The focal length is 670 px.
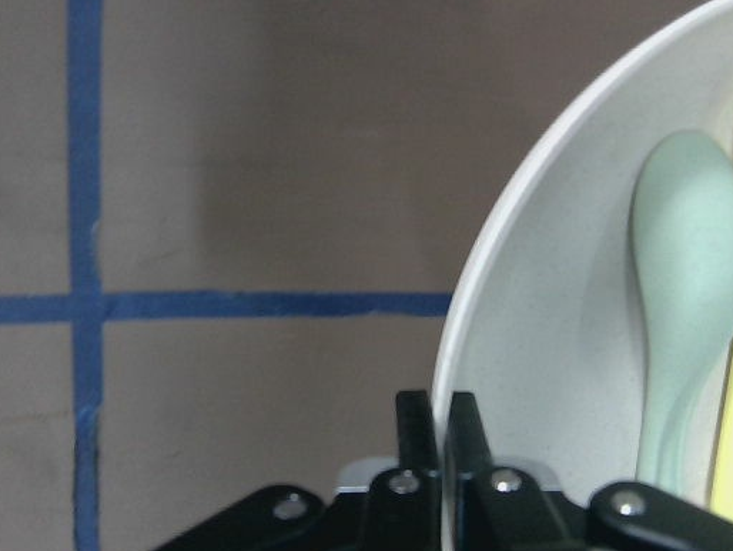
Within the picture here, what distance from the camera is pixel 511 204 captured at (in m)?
0.137

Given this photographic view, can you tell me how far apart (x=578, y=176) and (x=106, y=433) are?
0.186 meters

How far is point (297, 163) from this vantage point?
0.765ft

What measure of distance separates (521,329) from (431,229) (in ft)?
0.305

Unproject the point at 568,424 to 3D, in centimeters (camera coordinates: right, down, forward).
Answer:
(5.6, 4.1, 18.4)

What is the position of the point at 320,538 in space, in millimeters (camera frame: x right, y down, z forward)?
(-7, 41, 104)

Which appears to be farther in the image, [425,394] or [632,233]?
[632,233]

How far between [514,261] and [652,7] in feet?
0.504

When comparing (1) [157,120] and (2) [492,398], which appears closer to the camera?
(2) [492,398]

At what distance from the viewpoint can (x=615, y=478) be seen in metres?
0.196

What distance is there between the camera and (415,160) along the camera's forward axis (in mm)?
243

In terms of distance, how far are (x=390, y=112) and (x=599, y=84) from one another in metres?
0.102

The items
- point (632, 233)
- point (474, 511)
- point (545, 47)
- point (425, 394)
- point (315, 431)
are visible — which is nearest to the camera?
point (474, 511)

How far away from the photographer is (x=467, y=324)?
0.451 feet

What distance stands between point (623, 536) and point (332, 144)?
0.549 ft

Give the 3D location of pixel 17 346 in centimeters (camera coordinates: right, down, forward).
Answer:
(-11.7, 2.4, 22.7)

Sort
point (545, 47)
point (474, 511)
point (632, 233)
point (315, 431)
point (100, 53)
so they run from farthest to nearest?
point (315, 431) → point (545, 47) → point (100, 53) → point (632, 233) → point (474, 511)

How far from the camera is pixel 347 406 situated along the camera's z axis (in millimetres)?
264

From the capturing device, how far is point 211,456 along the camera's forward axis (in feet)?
0.840

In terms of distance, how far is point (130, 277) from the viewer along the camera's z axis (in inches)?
9.06

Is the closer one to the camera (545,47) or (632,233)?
(632,233)

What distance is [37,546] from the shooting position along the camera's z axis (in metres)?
0.249

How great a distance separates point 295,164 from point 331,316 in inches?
2.29
